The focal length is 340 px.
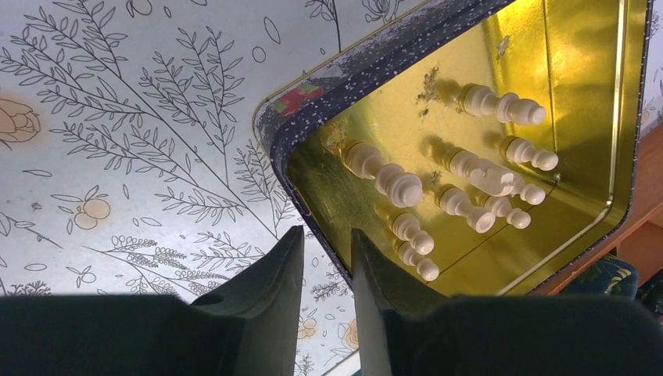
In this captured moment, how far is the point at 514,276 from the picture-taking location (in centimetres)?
21.2

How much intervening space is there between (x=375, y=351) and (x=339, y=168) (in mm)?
114

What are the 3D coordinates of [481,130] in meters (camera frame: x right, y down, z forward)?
(0.085, -0.035, 0.193)

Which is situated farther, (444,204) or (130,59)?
(444,204)

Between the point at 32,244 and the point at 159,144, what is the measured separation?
68 mm

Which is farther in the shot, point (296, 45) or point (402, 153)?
point (402, 153)

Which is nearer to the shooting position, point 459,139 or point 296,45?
point 296,45

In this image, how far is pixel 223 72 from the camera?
14.0cm

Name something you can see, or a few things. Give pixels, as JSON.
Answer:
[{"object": "tin", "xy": [345, 72]}]

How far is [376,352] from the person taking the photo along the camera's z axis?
67mm

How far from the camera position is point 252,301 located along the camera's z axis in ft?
0.230

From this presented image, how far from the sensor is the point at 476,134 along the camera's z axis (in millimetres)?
193

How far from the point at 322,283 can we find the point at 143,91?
14.2 cm

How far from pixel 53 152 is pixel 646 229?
0.437 meters

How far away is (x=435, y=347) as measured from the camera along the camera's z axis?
0.041 m

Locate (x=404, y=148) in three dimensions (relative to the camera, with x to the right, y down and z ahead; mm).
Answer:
(39, -23, 182)

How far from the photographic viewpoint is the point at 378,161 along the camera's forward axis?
161 mm

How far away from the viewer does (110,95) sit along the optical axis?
12.9 cm
